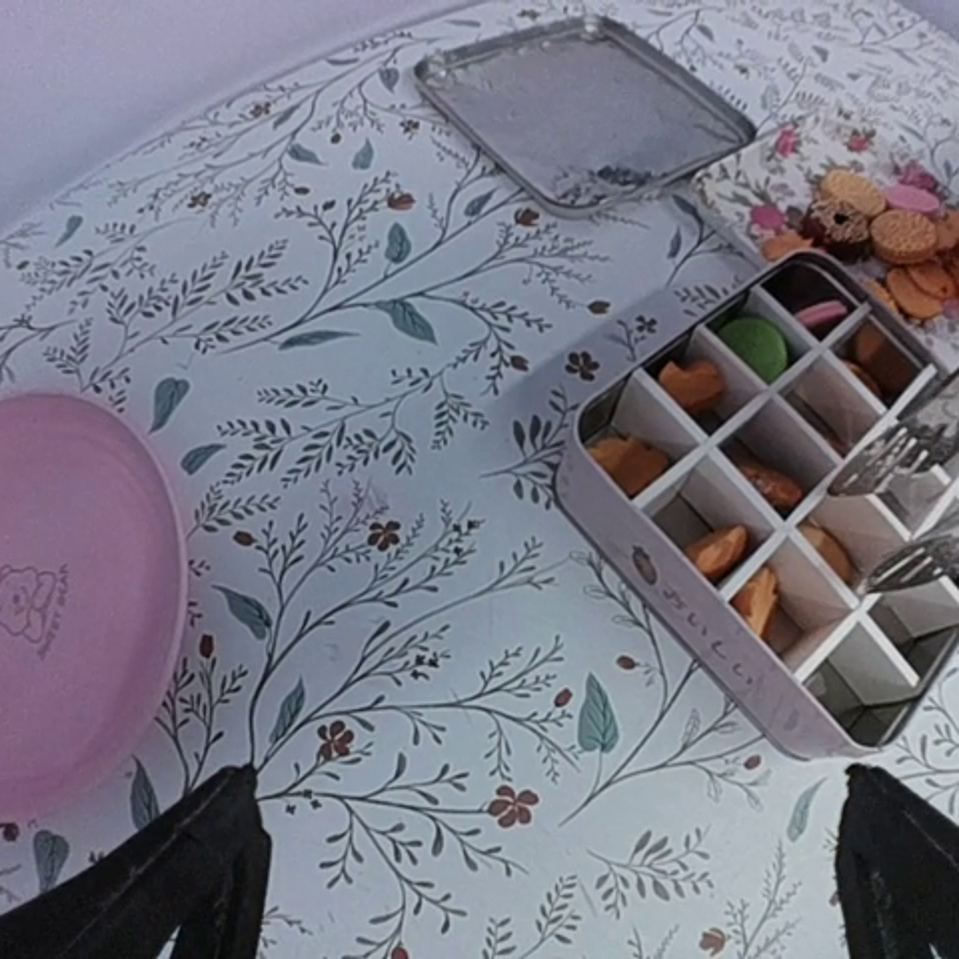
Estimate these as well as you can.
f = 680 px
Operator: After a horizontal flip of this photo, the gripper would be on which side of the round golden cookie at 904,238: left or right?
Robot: right
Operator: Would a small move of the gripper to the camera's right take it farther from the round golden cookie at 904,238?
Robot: no
